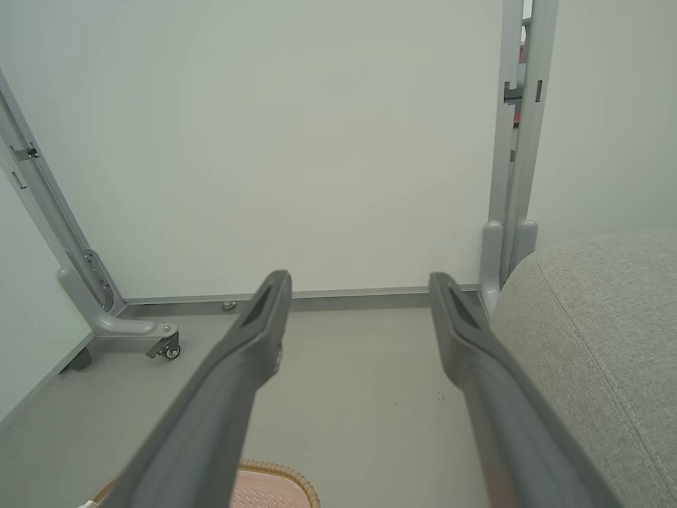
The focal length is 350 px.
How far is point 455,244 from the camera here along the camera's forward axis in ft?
2.385

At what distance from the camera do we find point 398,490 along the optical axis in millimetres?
499

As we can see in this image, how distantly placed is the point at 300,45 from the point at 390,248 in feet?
1.377

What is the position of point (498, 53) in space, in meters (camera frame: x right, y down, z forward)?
(0.261, -0.328, 0.546)

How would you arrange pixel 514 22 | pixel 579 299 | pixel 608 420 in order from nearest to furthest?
pixel 608 420
pixel 579 299
pixel 514 22

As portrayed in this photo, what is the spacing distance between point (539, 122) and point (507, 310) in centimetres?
36.8

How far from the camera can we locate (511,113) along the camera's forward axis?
1.933 ft

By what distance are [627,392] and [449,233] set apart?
49.7 cm

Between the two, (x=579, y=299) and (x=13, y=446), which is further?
(x=13, y=446)

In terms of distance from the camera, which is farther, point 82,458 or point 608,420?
point 82,458

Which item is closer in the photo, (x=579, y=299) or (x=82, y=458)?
(x=579, y=299)

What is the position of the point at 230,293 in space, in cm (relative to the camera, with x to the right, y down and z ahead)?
(-26.7, 9.8, 86.7)

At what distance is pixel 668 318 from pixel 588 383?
0.087 meters

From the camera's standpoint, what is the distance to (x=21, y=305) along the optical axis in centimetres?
65.3

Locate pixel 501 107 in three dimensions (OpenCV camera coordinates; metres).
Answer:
(0.285, -0.255, 0.587)

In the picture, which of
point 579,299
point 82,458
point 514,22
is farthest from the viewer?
point 82,458

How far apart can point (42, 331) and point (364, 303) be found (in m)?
0.693

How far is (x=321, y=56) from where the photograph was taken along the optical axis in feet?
1.898

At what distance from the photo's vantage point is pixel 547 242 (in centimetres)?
69.0

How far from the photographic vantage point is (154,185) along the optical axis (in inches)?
28.99

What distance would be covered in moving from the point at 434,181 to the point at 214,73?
448mm

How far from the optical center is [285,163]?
0.680 metres

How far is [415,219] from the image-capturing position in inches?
27.92
